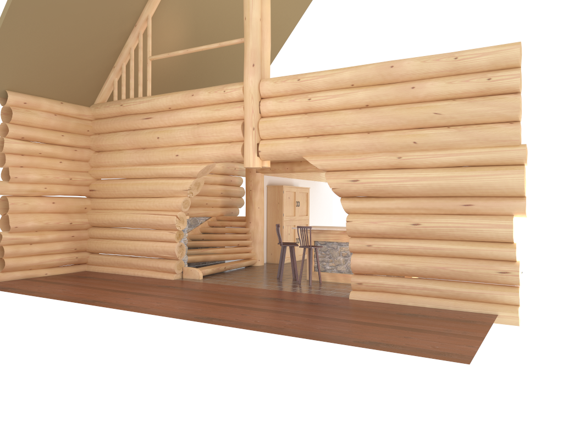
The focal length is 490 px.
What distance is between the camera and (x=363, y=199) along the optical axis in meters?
9.39

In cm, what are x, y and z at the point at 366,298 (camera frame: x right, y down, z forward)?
(160, 164, 913)

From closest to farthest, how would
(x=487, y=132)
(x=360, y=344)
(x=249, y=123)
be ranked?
(x=360, y=344)
(x=487, y=132)
(x=249, y=123)

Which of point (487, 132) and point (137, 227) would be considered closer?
point (487, 132)

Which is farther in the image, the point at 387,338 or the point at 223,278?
the point at 223,278

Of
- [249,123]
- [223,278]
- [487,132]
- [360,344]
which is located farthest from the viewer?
[223,278]

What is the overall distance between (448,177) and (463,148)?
0.57m

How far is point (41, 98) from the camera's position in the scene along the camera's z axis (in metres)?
11.8

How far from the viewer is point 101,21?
11.6 metres

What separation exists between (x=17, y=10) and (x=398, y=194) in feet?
28.4

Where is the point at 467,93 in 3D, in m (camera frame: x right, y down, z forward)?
(3.21, -2.03, 8.43)

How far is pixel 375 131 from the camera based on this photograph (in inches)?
366

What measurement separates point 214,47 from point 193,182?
315 cm

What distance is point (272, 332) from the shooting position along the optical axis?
22.4ft

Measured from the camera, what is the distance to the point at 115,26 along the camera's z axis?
1198cm

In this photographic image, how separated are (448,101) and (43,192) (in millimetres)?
9571

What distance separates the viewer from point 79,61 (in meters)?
12.0

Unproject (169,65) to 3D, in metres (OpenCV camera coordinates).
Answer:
(-3.23, -4.21, 14.07)

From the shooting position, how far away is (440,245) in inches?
337

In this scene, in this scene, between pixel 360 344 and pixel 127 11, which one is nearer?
pixel 360 344

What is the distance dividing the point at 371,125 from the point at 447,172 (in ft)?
5.53

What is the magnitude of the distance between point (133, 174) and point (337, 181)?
563 cm

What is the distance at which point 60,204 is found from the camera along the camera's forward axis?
12.4 m
